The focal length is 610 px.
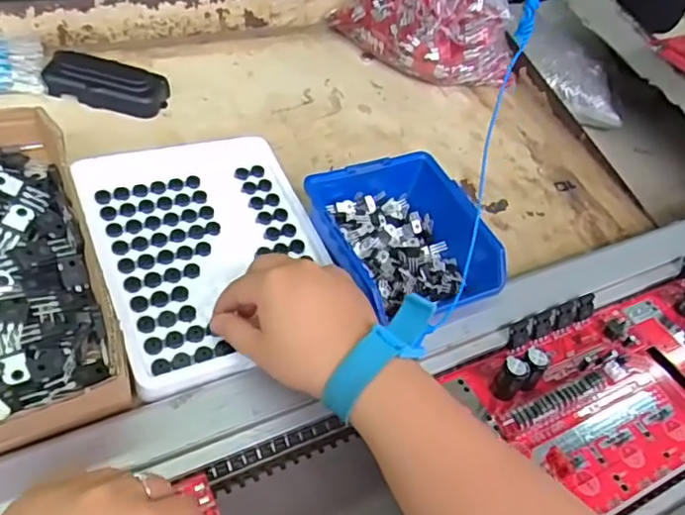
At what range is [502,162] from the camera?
63.0 centimetres

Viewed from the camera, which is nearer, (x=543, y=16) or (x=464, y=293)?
(x=464, y=293)

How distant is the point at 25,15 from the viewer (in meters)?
0.559

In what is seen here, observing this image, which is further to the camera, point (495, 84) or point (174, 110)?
point (495, 84)

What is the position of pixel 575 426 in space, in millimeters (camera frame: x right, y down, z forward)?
(161, 116, 421)

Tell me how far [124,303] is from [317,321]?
5.74 inches

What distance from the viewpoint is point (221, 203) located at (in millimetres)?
483

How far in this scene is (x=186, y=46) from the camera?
0.641 metres

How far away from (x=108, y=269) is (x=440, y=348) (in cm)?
24.2

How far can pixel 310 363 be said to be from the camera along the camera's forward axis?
0.339 m

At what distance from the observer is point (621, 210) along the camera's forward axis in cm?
61.7

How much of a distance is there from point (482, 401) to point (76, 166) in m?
0.344

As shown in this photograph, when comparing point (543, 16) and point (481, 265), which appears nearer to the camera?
point (481, 265)

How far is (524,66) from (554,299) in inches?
13.74

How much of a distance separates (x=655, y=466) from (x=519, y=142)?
364 mm

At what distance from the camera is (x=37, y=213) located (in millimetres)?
383

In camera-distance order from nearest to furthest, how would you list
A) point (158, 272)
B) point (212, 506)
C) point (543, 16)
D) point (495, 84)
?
point (212, 506)
point (158, 272)
point (495, 84)
point (543, 16)

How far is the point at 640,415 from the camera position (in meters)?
0.436

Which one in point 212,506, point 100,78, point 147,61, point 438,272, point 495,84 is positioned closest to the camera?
point 212,506

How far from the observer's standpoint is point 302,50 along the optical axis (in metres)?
0.686

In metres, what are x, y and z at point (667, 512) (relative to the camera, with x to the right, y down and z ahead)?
(0.197, 0.154, 0.369)

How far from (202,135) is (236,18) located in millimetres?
176

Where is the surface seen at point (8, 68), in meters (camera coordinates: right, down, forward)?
(-0.290, -0.164, 0.529)
